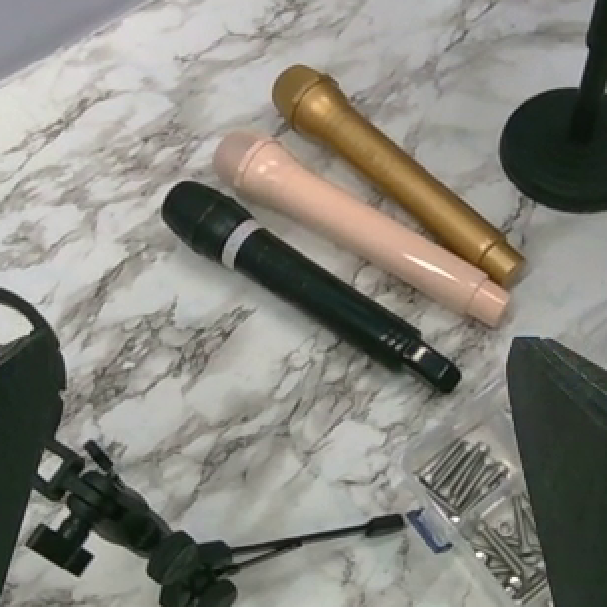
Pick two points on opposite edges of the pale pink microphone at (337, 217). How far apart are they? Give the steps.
Real span ≈ 23.3 cm
Opposite edges: (220, 143), (499, 320)
Apparent span = √((499 - 220)² + (320 - 143)²) = 330 px
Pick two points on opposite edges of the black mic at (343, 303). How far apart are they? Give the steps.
Real span ≈ 23.3 cm
Opposite edges: (168, 197), (459, 374)
Apparent span = √((459 - 168)² + (374 - 197)²) = 341 px
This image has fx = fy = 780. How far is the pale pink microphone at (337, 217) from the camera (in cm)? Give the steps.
Depth = focal length · real span / apparent span = 780 · 23.3 / 330 = 55.1 cm
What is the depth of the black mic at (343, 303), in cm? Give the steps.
Depth = focal length · real span / apparent span = 780 · 23.3 / 341 = 53.3 cm
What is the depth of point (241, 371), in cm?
51.1
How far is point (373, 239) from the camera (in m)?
0.523
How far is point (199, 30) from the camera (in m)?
0.691
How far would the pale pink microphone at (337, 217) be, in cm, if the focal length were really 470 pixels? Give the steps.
Depth = focal length · real span / apparent span = 470 · 23.3 / 330 = 33.2 cm
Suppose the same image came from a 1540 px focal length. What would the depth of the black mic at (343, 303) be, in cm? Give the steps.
Depth = focal length · real span / apparent span = 1540 · 23.3 / 341 = 105.2 cm
